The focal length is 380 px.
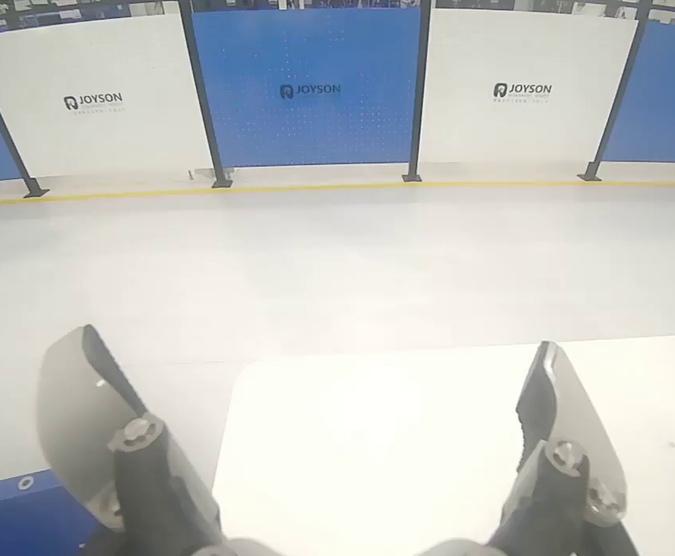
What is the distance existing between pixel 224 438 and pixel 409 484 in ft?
0.71

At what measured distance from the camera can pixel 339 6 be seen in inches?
99.54

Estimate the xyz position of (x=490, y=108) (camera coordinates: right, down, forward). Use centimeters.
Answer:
(108.1, -119.6, 275.9)

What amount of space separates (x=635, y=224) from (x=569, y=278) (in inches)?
36.94

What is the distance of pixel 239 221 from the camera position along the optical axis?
101.29 inches

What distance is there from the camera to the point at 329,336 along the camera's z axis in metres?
1.60

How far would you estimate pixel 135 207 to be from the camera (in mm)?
2821

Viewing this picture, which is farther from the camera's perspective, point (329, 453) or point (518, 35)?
point (518, 35)

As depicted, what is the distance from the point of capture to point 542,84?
265.9 centimetres

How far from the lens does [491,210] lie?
2572mm

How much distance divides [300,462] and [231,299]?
5.022 feet

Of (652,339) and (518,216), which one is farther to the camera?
(518,216)

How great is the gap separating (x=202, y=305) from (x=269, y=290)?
325mm

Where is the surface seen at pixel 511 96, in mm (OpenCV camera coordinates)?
(1214, -1263, 2711)

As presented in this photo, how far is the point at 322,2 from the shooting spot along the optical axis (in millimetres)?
2569

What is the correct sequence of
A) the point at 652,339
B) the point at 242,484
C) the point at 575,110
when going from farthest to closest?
the point at 575,110
the point at 652,339
the point at 242,484

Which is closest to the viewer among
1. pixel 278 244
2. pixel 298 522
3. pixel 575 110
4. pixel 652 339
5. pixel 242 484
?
pixel 298 522

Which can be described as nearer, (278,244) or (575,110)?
(278,244)

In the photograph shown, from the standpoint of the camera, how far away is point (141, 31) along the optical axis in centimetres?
252.2

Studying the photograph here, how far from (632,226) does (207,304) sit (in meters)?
2.61

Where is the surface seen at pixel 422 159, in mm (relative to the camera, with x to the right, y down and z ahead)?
(649, -894, 2979)

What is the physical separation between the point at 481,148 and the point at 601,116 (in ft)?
2.90

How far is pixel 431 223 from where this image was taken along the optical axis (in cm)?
245.0
